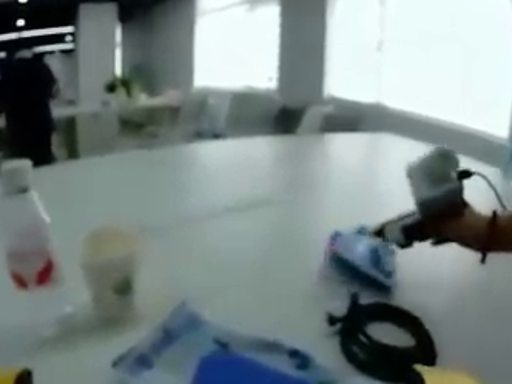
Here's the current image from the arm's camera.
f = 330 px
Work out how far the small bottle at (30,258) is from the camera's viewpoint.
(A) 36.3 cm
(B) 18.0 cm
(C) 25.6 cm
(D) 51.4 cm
C
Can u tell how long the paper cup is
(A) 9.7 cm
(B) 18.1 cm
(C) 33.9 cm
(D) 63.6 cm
A
